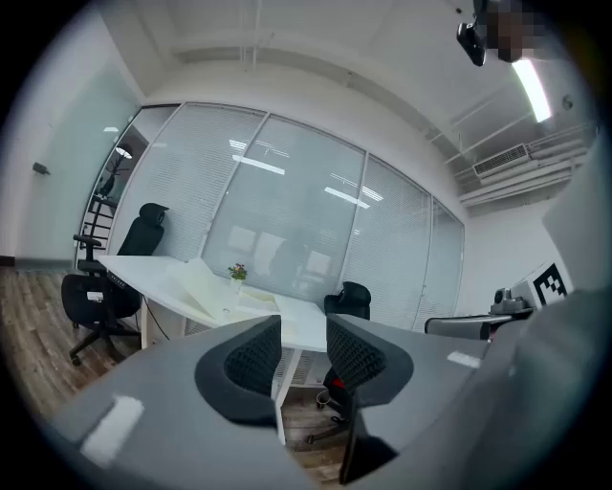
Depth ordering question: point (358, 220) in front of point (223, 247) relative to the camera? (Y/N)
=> N
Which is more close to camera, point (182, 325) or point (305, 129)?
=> point (182, 325)
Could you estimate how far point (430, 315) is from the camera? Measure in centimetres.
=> 131.2
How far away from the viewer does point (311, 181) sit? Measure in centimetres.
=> 116.3
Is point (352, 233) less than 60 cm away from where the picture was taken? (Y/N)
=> N
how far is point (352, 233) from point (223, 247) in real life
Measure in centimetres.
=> 103.1
